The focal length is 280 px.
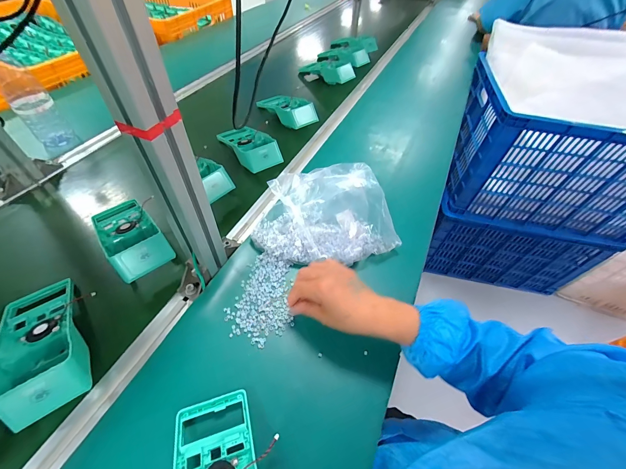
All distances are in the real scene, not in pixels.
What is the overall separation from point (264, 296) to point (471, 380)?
289 mm

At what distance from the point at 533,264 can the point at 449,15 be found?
1870mm

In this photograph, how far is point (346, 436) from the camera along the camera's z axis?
1.121ft

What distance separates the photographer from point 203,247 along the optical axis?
0.388 m

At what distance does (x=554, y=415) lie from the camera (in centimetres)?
19.2

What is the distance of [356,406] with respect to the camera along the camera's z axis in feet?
1.182

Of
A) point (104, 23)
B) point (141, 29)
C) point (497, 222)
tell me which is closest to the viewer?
point (104, 23)

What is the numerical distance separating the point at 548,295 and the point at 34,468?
1.758m

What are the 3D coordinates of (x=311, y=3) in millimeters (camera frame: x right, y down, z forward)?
(-10, -1417, 1717)

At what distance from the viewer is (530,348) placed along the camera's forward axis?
0.302 meters

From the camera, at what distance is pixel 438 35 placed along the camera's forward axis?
7.029 feet

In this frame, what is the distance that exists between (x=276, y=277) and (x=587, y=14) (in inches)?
59.88

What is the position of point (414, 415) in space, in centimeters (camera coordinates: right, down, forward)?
(19.0, 34.0, 52.4)

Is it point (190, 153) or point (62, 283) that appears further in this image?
point (62, 283)

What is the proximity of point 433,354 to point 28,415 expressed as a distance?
44.7 cm

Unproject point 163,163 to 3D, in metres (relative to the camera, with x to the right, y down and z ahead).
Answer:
(-0.145, -0.069, 0.272)

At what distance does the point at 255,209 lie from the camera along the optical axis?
547 millimetres

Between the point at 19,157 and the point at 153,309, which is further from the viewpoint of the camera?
the point at 19,157

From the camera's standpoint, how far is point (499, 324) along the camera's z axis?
341 millimetres

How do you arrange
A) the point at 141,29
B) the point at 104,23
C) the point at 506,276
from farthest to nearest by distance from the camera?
the point at 506,276 → the point at 141,29 → the point at 104,23

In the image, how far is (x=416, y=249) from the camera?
529 millimetres

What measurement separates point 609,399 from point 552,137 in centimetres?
84.9
